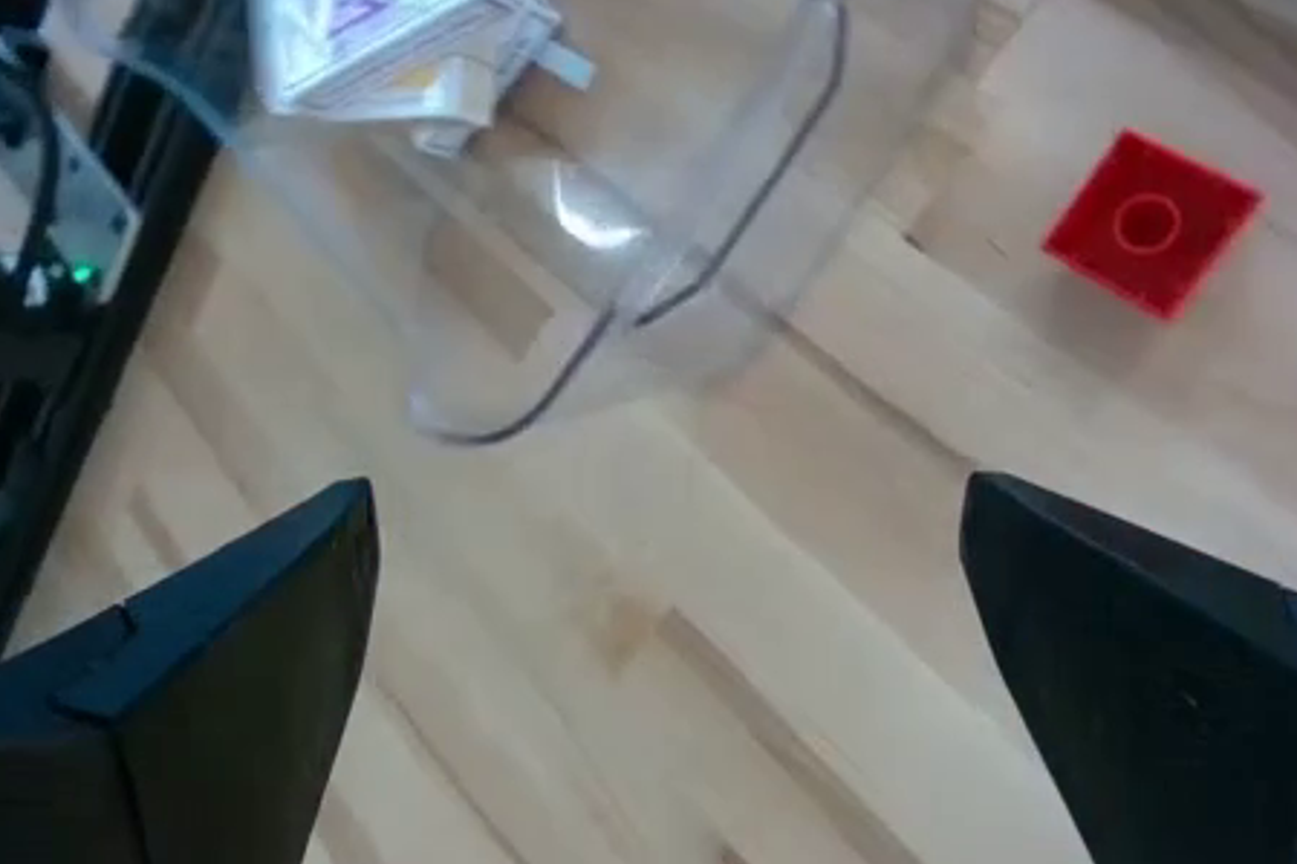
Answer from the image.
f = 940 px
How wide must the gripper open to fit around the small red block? 3.1cm
